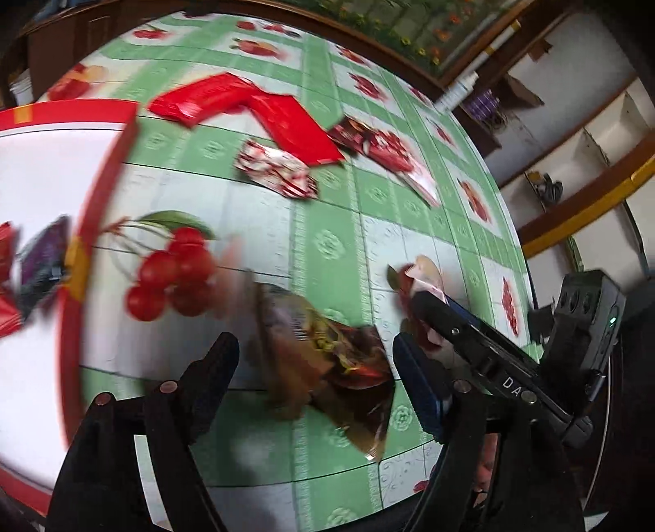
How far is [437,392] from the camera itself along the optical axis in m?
0.070

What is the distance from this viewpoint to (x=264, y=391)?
12.2 centimetres

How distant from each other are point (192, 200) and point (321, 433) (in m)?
0.164

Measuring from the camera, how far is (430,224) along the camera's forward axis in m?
0.252

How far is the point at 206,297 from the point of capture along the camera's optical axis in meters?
0.128

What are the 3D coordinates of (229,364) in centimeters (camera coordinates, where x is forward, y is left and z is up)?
(9.4, 3.5, -3.9)

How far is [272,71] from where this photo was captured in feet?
0.836

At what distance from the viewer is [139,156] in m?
0.137

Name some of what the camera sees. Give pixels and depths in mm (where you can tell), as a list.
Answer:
- red tray (102, 196)
- brown-gold snack packet (327, 360)
- green fruit-print tablecloth (327, 245): 178 mm

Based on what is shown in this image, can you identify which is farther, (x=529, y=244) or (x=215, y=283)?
(x=529, y=244)

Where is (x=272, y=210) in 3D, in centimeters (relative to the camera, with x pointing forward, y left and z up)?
(16.9, 2.9, 3.9)

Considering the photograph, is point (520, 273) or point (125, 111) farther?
point (520, 273)

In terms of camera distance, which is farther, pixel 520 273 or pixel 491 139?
pixel 491 139

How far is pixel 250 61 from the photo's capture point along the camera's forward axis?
24.9 cm

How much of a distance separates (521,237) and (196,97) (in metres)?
1.477

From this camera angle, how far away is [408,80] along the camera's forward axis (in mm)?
1021

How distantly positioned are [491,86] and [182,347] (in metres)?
1.782

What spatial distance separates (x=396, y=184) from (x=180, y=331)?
0.244 meters
